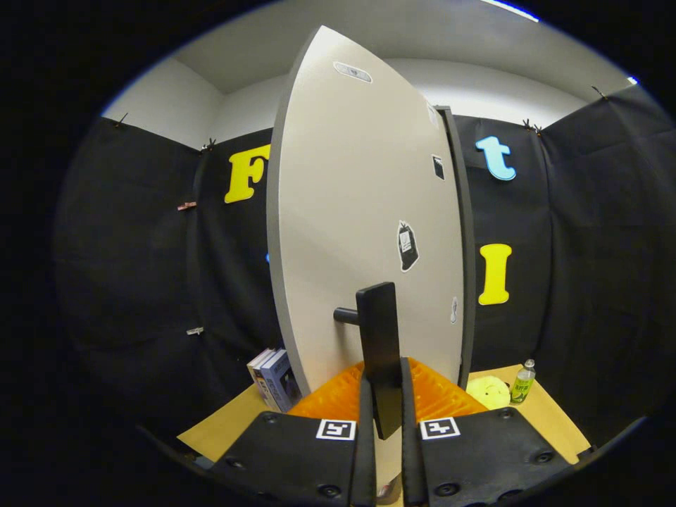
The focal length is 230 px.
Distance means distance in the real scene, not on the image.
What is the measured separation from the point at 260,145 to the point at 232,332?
1004 millimetres

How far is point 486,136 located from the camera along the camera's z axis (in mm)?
792

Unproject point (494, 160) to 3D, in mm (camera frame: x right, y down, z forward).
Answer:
(670, -499, 782)

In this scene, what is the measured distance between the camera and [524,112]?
72.6 centimetres

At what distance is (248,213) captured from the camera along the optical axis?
3.133ft

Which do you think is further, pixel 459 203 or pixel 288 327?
pixel 459 203

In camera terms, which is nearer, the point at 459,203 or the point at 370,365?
the point at 370,365

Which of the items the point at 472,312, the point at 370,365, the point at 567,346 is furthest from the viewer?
the point at 567,346

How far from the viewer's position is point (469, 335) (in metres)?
0.336

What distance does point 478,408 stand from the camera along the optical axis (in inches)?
2.39

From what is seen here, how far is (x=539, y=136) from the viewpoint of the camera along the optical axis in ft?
2.277

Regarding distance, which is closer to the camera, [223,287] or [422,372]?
[422,372]

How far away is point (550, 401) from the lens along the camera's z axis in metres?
0.298

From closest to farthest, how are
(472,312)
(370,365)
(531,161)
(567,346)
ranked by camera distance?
(370,365) < (472,312) < (567,346) < (531,161)

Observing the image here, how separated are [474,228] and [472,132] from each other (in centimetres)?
55.3

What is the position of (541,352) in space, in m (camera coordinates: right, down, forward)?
(0.943, 0.554, 0.678)

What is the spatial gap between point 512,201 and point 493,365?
34.92 inches

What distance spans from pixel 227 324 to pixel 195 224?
55.5 centimetres

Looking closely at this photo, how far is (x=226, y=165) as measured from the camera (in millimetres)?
1000

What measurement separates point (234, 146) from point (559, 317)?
72.37 inches

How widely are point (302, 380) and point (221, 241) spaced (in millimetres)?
1003

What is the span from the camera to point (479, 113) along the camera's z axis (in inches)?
32.07

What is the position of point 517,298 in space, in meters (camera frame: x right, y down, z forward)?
(0.763, 0.226, 0.760)
